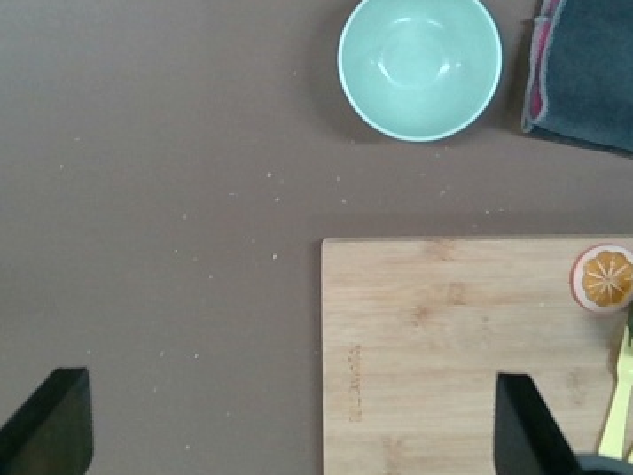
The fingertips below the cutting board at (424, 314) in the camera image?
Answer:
Yes.
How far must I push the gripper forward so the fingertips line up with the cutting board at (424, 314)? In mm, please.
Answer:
Approximately 389 mm.
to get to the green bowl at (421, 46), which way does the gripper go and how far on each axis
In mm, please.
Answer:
Move the gripper 75 mm to the right, 88 mm up and 389 mm forward.
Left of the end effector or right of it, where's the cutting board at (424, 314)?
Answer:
Going by the photo, right.
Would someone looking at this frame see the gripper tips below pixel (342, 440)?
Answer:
No.
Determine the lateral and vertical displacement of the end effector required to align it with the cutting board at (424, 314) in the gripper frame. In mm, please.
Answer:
The sideways and vertical offset from the gripper's axis to the cutting board at (424, 314) is 80 mm to the right and 131 mm down.
